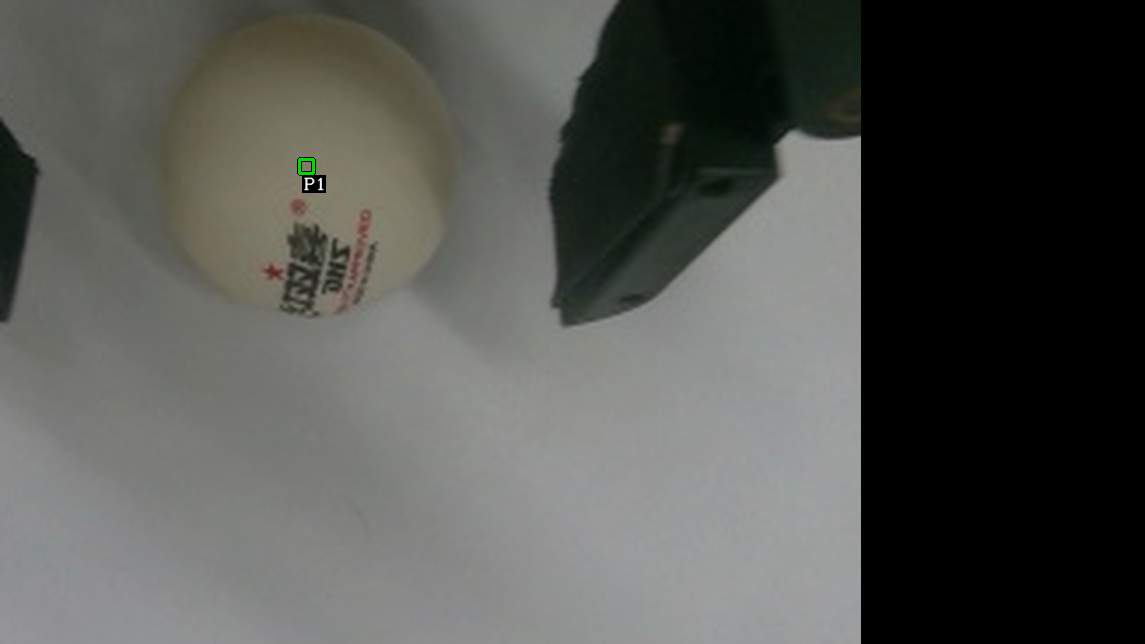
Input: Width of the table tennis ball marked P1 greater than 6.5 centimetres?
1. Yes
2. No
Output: 2.
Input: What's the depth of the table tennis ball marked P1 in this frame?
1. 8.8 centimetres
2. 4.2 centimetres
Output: 1.
